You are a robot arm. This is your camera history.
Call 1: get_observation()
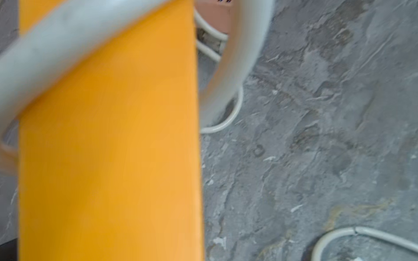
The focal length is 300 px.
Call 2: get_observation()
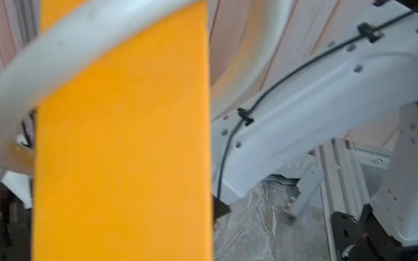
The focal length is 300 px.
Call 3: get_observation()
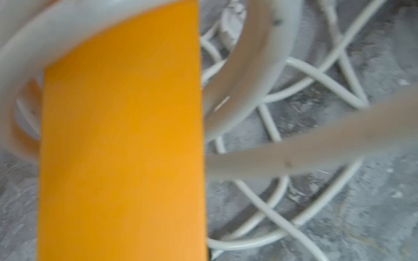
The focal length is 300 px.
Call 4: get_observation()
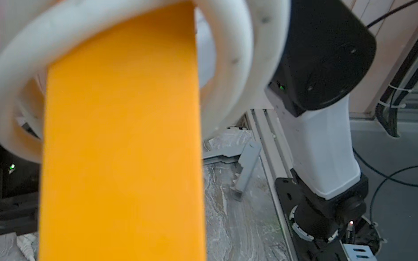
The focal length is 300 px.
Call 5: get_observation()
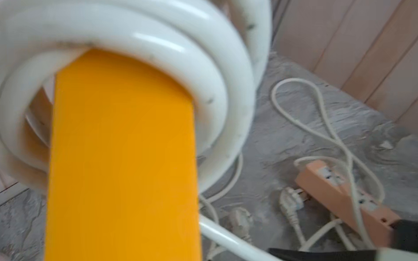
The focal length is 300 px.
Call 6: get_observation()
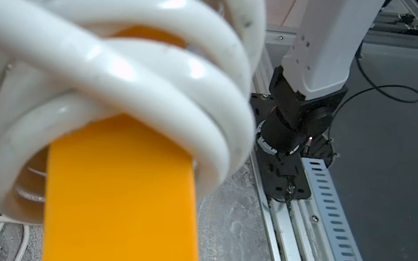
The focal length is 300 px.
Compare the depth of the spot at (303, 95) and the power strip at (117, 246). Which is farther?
The spot at (303, 95).
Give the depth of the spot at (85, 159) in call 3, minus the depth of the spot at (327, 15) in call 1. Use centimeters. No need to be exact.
-39 centimeters.
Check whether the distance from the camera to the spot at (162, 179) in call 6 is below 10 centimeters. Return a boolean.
True
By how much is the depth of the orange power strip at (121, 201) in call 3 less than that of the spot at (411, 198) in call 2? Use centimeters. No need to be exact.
34 centimeters.
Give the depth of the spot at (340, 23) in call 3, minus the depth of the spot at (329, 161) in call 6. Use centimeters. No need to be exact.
-24 centimeters.
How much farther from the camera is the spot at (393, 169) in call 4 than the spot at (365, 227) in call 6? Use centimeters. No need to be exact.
19 centimeters.
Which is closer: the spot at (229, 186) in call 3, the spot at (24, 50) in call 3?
The spot at (24, 50) in call 3.
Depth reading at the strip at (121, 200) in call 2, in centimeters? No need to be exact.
5 centimeters.
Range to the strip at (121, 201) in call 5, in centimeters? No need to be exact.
6 centimeters.
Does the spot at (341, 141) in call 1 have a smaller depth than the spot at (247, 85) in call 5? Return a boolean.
False
